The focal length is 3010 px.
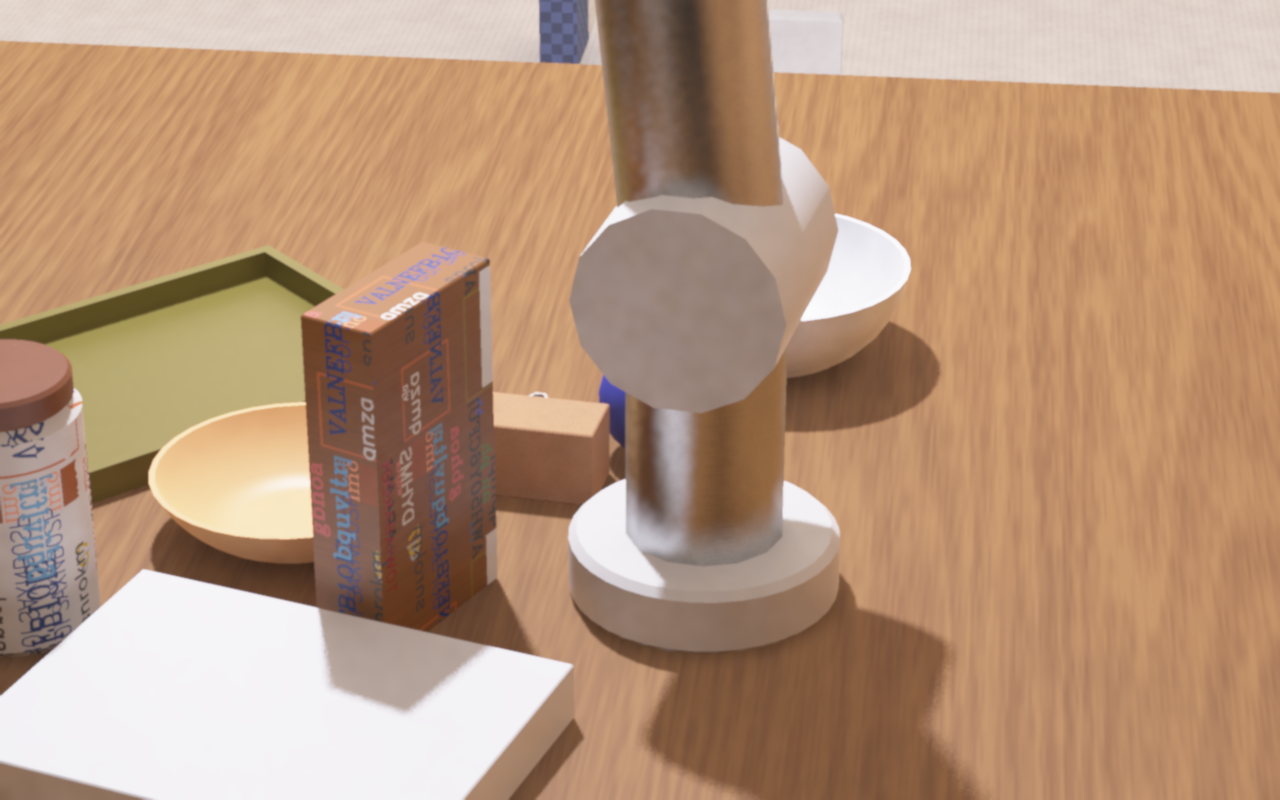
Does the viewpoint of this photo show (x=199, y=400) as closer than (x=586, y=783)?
No

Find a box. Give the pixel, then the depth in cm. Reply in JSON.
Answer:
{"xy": [403, 439], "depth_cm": 140.2}

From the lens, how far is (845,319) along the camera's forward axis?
1.657 meters

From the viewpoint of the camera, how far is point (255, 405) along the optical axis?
5.497 ft

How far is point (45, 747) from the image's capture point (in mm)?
1321

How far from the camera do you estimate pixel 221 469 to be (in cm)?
158.1

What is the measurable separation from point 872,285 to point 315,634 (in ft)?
1.592

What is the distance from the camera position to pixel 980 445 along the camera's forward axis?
5.378 ft

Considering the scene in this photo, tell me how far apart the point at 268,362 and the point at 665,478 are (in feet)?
1.215

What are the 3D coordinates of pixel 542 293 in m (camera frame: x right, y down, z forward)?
(-0.059, -0.064, 1.816)

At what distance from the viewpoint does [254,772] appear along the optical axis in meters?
1.303

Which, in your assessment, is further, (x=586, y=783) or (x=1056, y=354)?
(x=1056, y=354)

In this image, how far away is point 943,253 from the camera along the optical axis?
1.869 m

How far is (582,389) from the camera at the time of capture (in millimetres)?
1700

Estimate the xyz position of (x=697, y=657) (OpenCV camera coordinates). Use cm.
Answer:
(2.8, 12.4, 144.3)

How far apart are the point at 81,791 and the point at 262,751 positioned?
8.0 cm

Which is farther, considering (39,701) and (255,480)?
(255,480)

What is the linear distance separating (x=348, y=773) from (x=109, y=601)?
19.3 centimetres
